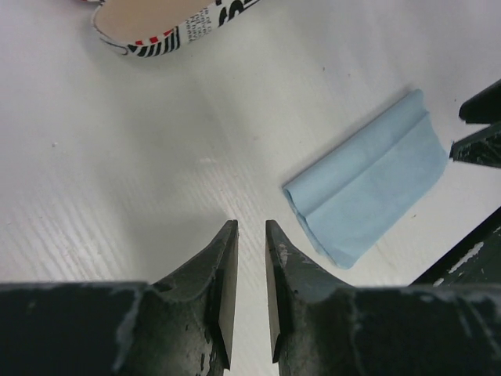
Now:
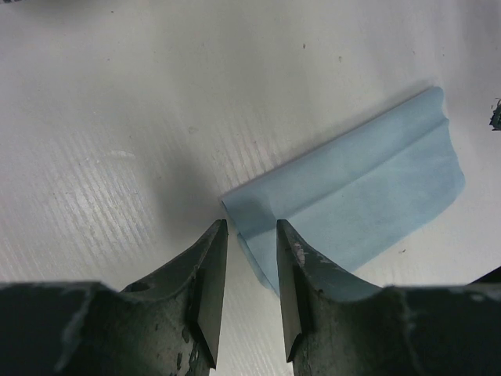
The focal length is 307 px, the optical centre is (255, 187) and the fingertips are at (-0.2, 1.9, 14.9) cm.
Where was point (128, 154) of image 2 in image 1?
[212, 160]
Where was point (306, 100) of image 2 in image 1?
[330, 108]
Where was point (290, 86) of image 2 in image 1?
[319, 99]
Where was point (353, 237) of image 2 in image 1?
[377, 209]
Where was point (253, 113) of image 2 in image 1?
[296, 120]
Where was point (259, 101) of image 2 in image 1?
[299, 112]
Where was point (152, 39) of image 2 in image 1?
[221, 73]
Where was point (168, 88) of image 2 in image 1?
[235, 108]
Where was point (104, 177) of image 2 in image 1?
[196, 180]
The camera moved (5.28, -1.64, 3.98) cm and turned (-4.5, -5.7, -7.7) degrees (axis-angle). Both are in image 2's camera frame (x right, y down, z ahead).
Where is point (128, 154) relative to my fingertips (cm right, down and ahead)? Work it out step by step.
In image 1: (212, 160)
Lens distortion: small
With the camera's turn undone = (212, 160) rotated by (4.5, 5.7, 7.7) degrees = (248, 132)
Shift in x = 248 - 128 = 120 px
Pixels from centre = 248 - 255 = -7 px
Depth = (focal length × move right - pixels from centre × move ahead) / shift = (307 × 5.28 - (-7) × 3.98) / 120 = (1620.96 - (-27.86)) / 120 = 1648.82 / 120 = 13.7 cm
Right of the camera = (x - centre x) × depth / focal length = (128 - 255) × 13.7 / 307 = -5.7 cm
Down from the camera = (y - centre y) × depth / focal length = (154 - 187) × 13.7 / 307 = -1.5 cm
From the fingertips = (right, down, depth) - fingertips = (-5.7, -1.5, 13.7) - (-0.2, 1.9, 14.9) = (-5.5, -3.4, -1.2) cm
Would closing now pinch that exact spot? no
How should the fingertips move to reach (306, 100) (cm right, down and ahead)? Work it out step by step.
In image 1: (330, 108)
Lens distortion: small
With the camera's turn undone = (330, 108) rotated by (4.5, 5.7, 7.7) degrees = (378, 92)
Shift in x = 378 - 306 = 72 px
Pixels from centre = 378 - 255 = 123 px
Depth = (focal length × move right - pixels from centre × move ahead) / shift = (307 × 5.28 - 123 × 3.98) / 72 = (1620.96 - 489.54) / 72 = 1131.42 / 72 = 15.7 cm
Right of the camera = (x - centre x) × depth / focal length = (306 - 255) × 15.7 / 307 = 2.6 cm
Down from the camera = (y - centre y) × depth / focal length = (100 - 187) × 15.7 / 307 = -4.4 cm
From the fingertips = (right, down, depth) - fingertips = (2.6, -4.4, 15.7) - (-0.2, 1.9, 14.9) = (2.8, -6.3, 0.8) cm
Would closing now pinch that exact spot? no
